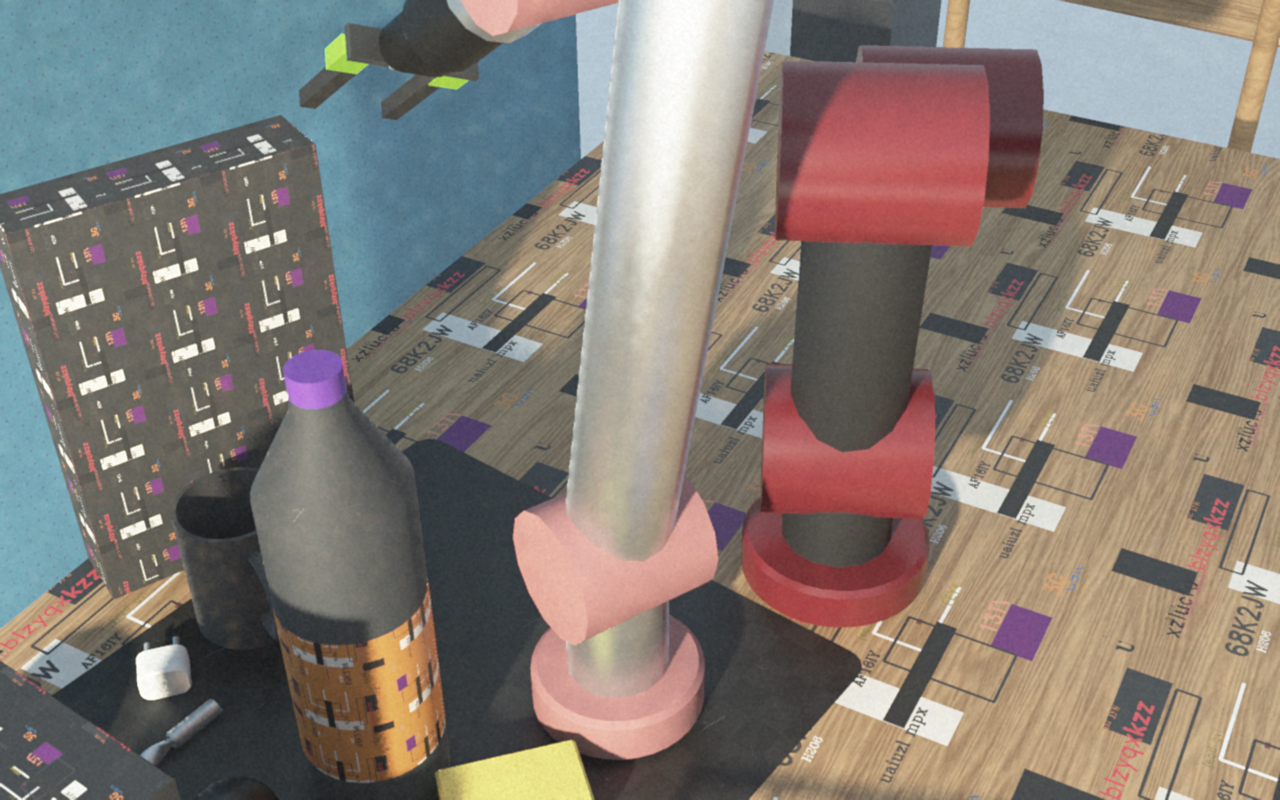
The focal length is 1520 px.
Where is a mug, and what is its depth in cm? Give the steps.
Position in the image: (225, 563)
Edge pixels: (212, 472), (233, 648)
Span in the image = √((233 − 212)² + (648 − 472)²) = 177 px
Physical span ≈ 12.1 cm
Depth = focal length × physical span ÷ span in the image = 1520 × 12.1 ÷ 177 = 103.9 cm
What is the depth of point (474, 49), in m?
0.912
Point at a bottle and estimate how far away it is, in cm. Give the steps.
Position in the image: (350, 593)
Edge pixels: (269, 588), (425, 568)
Span in the image = √((425 − 269)² + (588 − 568)²) = 157 px
Physical span ≈ 8.5 cm
Depth = focal length × physical span ÷ span in the image = 1520 × 8.5 ÷ 157 = 82.3 cm
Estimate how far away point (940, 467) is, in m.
1.197
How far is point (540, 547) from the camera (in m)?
0.903
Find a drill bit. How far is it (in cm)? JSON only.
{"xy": [183, 731], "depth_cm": 97.1}
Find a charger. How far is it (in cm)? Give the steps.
Position in the image: (163, 671)
Edge pixels: (137, 673), (189, 662)
Span in the image = √((189 − 137)² + (673 − 662)²) = 53 px
Physical span ≈ 3.4 cm
Depth = focal length × physical span ÷ span in the image = 1520 × 3.4 ÷ 53 = 97.5 cm
